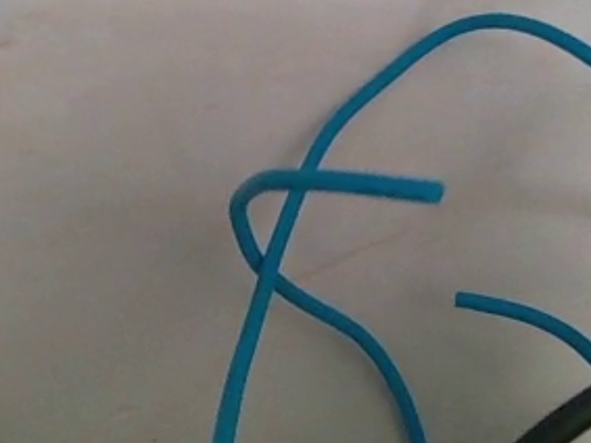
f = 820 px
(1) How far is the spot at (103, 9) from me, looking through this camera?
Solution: 9.5 centimetres.
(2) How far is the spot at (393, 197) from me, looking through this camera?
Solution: 10.4 centimetres.
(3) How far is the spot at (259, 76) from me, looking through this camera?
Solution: 10.0 centimetres.
